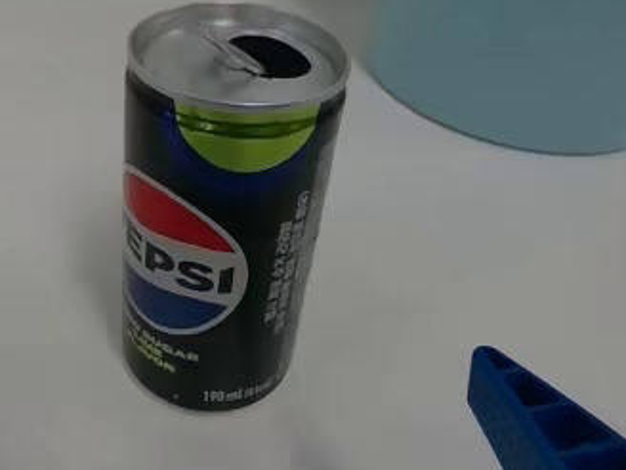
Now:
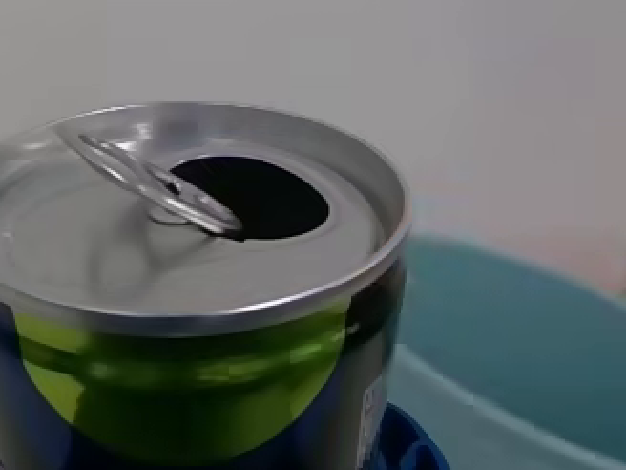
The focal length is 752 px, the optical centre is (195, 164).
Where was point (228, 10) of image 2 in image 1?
out of view
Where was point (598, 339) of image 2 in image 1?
out of view
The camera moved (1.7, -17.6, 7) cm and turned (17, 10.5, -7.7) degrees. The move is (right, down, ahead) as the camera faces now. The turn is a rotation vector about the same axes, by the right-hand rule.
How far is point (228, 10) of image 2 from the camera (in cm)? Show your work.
Same point in image 1: out of view, so can't triangulate
Depth by eye ≈ 35.3 cm
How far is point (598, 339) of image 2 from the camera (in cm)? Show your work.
Same point in image 1: out of view, so can't triangulate
Depth by eye ≈ 33.6 cm
